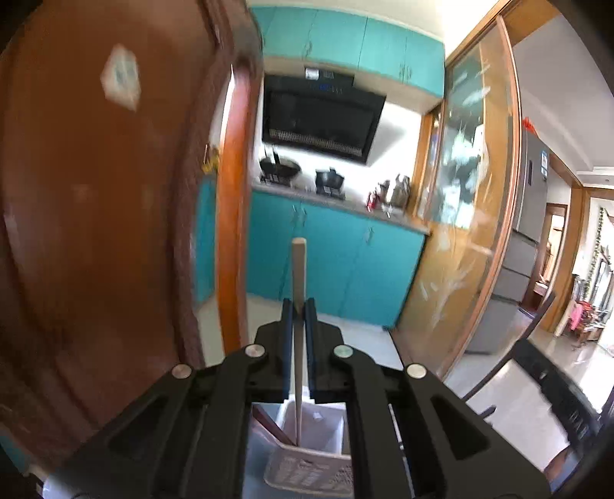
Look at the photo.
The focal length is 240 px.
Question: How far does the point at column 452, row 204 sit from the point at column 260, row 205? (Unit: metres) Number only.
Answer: 1.15

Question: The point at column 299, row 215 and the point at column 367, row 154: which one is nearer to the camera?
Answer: point at column 299, row 215

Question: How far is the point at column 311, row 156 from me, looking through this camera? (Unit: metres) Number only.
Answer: 1.78

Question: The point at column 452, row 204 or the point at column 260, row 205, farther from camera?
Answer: point at column 260, row 205

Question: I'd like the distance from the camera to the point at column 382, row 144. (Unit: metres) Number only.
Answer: 1.72

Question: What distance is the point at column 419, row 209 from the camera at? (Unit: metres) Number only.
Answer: 1.61

